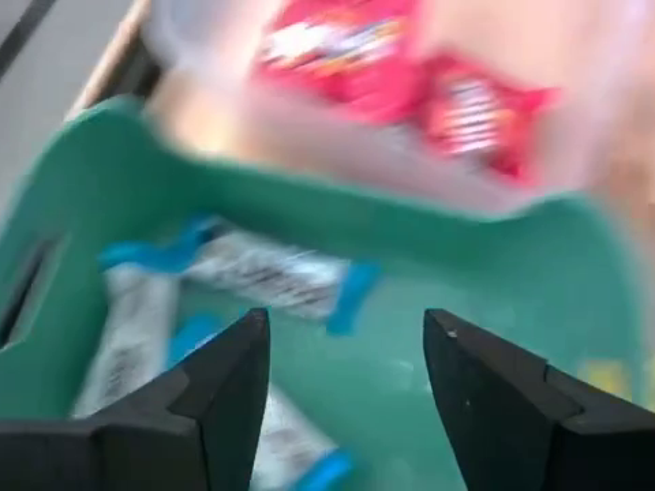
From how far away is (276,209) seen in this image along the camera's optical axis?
195 mm

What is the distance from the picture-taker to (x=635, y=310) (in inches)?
5.21

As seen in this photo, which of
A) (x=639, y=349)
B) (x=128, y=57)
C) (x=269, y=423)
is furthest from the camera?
(x=128, y=57)

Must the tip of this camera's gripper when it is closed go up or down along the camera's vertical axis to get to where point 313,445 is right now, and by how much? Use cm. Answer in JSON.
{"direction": "down", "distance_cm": 6.0}

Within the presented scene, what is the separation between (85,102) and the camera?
23.3 centimetres

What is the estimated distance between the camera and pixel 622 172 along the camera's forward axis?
229 millimetres

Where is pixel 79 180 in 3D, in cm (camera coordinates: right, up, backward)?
(-9.2, 2.4, -15.9)

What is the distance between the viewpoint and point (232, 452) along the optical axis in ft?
0.239

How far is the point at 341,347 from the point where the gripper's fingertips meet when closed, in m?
0.094

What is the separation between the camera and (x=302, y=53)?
203 mm

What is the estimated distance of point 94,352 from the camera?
18.4 cm

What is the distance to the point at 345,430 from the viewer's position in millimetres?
189

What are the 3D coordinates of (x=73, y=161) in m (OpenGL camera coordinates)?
(-0.091, 0.030, -0.154)

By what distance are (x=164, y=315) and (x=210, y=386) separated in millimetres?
136

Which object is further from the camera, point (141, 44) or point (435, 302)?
point (141, 44)

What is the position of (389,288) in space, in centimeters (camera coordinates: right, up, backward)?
(2.9, -2.0, -20.8)

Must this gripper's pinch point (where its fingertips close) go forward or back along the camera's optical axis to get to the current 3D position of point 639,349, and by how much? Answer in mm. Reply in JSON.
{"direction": "forward", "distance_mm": 20}

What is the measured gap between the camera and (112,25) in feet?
4.469

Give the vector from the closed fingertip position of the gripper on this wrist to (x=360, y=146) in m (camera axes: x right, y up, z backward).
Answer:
(0.008, 0.059, -0.063)

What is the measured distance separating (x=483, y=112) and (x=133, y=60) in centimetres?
18.5

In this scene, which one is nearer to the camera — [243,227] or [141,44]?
[243,227]

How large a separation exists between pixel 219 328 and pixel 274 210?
59 mm

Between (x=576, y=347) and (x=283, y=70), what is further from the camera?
(x=283, y=70)

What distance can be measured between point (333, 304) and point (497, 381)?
126 millimetres

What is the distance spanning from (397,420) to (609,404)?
138 mm

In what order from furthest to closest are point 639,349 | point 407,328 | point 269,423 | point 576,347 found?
point 407,328 > point 269,423 > point 576,347 > point 639,349

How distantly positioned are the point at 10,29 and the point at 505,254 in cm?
176.2
